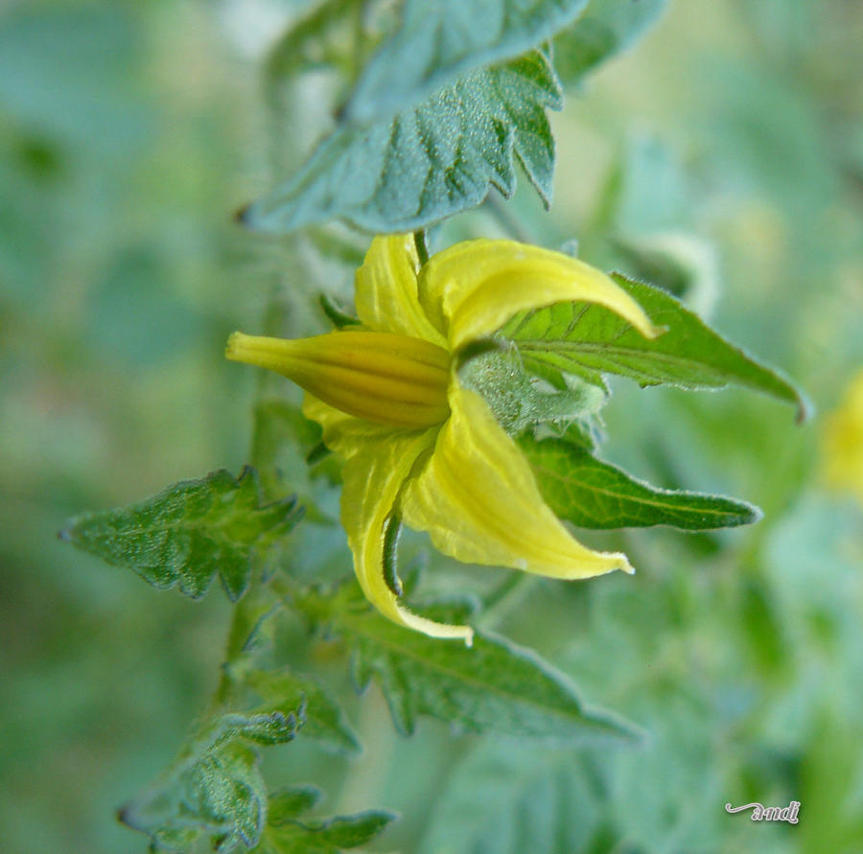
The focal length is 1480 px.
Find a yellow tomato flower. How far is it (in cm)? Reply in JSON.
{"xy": [433, 415], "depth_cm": 6.2}
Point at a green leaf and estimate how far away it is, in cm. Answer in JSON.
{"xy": [458, 677], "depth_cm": 7.4}
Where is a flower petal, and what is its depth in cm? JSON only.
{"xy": [376, 502], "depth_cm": 6.3}
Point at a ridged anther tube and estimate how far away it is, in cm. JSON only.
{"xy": [360, 372], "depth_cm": 6.2}
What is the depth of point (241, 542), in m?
0.068
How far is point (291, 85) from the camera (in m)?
0.095
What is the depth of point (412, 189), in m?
0.062
